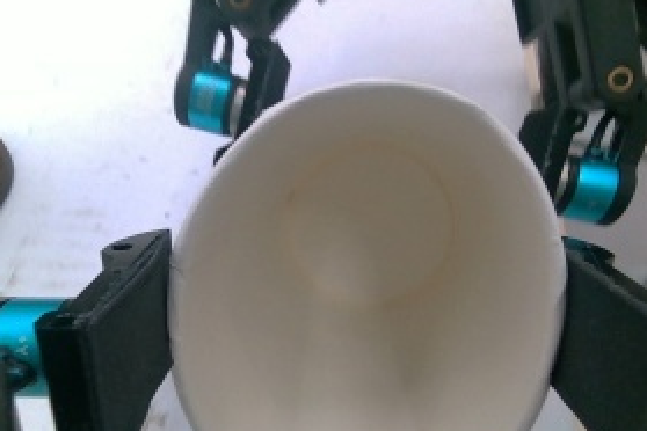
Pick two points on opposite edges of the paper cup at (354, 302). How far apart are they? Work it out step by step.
True span ~ 7.2 cm
Endpoints: (172, 302), (562, 302)
Span in the image = 562 - 172 = 390 px
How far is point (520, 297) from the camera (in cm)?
9.9
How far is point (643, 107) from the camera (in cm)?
11.0
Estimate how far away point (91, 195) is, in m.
0.272
